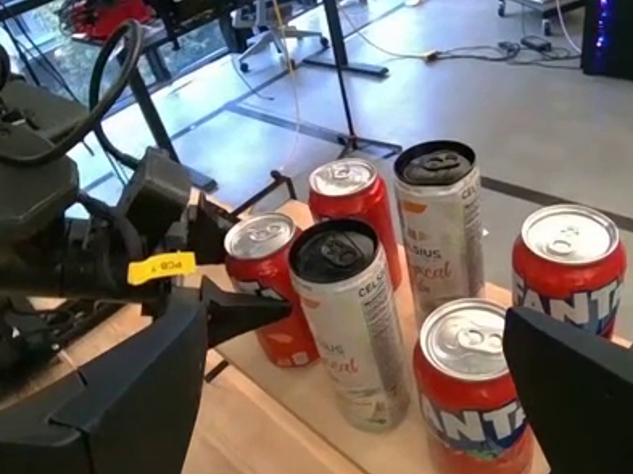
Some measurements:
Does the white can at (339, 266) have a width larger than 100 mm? nope
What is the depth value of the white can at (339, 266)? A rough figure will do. around 292 mm
